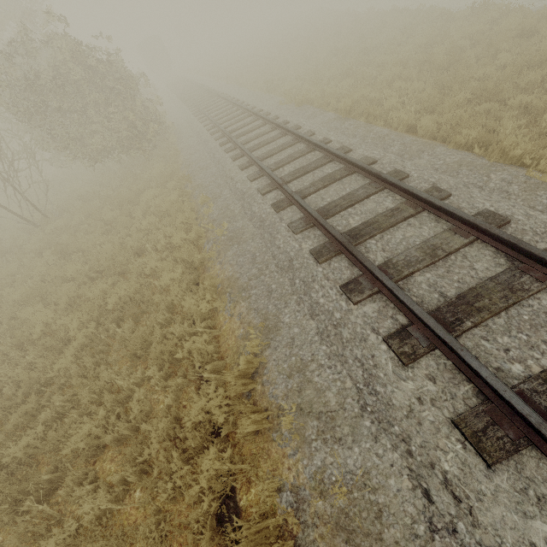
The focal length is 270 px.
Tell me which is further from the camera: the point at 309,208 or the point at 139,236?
the point at 139,236

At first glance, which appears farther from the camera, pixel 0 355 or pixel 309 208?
pixel 0 355

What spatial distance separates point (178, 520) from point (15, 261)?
11197mm

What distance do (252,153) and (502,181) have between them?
260 inches

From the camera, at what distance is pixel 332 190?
583 centimetres

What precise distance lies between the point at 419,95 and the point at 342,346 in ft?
28.9

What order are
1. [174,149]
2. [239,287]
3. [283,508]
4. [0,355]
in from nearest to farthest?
[283,508]
[239,287]
[0,355]
[174,149]

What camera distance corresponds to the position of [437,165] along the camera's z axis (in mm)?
5508

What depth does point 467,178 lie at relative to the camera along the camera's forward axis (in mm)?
4953

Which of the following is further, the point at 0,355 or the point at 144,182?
the point at 144,182

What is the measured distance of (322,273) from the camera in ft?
14.0

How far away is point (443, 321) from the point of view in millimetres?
3113

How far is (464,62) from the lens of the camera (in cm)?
870

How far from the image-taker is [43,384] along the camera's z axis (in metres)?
5.03

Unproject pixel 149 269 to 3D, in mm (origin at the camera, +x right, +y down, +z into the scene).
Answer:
(-3032, -94, 6715)

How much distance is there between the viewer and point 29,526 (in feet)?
11.2

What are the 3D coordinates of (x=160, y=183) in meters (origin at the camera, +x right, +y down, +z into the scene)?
(-4.33, -3.45, 10.47)

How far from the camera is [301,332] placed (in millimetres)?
3861

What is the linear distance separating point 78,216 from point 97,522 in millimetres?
10676

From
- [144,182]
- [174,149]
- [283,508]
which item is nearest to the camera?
[283,508]
